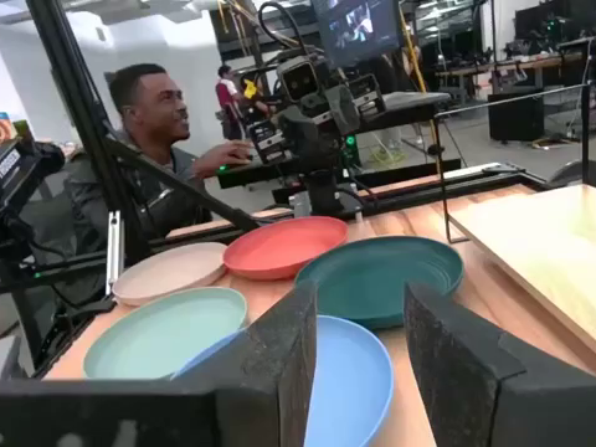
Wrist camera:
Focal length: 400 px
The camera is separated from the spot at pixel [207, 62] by 457.2 cm.
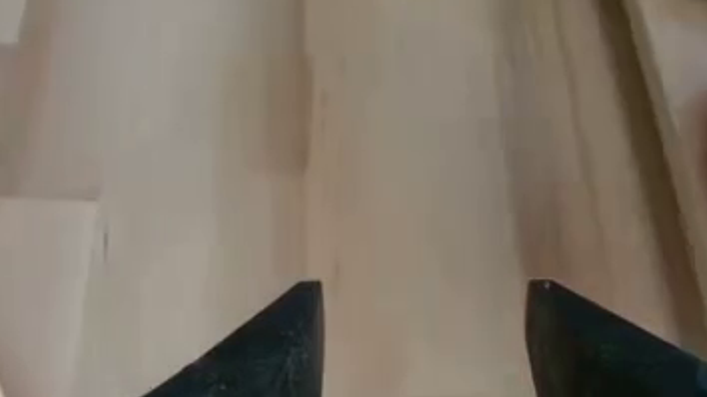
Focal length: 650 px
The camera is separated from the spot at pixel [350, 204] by 32.3 cm.
